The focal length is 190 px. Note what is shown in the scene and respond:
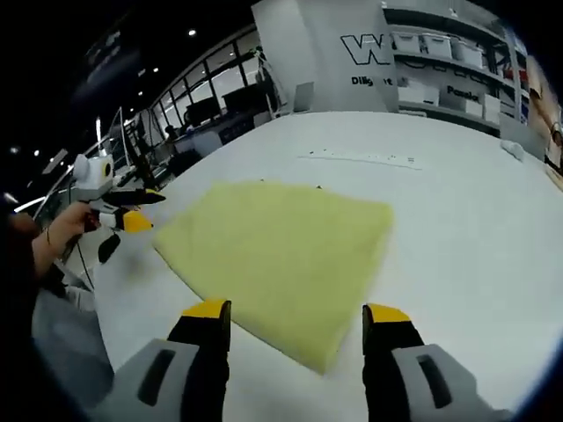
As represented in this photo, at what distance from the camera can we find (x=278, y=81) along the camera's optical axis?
6.293 feet

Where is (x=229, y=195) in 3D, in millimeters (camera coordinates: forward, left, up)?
(336, 118, 47)

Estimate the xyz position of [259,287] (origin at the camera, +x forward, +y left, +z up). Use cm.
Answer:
(17.7, 3.3, -6.8)

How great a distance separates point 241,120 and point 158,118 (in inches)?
193.81

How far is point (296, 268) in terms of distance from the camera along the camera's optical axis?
0.608 feet

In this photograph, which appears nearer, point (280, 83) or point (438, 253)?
point (438, 253)

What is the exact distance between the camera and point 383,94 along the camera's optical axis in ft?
5.676

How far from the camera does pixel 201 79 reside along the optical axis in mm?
3014

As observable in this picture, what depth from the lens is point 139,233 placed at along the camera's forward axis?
1.112ft

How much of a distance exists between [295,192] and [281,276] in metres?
0.149

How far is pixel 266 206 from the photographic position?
28.1cm

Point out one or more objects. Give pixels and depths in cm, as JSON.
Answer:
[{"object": "garment", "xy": [277, 255], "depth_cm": 20.4}]

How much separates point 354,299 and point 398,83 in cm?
214.6

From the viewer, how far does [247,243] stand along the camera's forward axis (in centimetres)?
22.9

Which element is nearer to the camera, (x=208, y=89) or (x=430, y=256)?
(x=430, y=256)

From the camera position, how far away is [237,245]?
0.753 feet

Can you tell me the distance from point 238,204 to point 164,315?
20.8 cm

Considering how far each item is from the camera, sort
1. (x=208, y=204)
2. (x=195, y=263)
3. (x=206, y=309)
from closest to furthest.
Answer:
(x=206, y=309), (x=195, y=263), (x=208, y=204)
